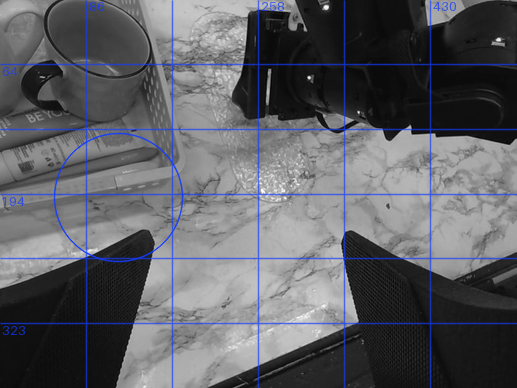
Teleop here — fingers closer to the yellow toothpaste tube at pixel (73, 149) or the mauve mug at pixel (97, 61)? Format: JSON {"answer": "yellow toothpaste tube"}
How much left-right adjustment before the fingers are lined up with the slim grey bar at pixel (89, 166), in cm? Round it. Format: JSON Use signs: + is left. {"left_cm": 18}
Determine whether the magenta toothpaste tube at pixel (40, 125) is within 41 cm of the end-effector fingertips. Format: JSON {"answer": true}
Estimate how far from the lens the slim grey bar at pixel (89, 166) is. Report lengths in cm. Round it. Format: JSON {"answer_cm": 33}
